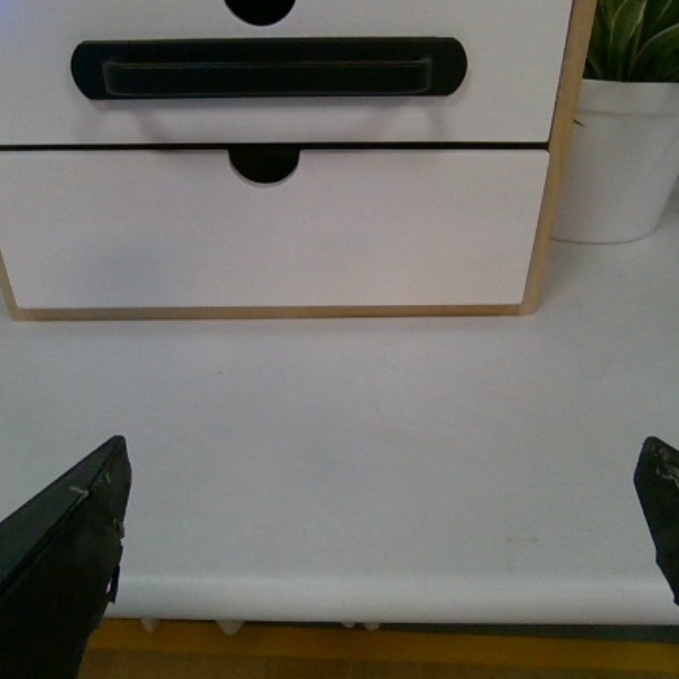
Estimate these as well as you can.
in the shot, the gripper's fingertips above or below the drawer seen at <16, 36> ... below
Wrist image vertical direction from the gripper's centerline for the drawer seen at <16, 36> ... up
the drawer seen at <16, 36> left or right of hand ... left
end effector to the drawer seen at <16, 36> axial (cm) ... 26.3
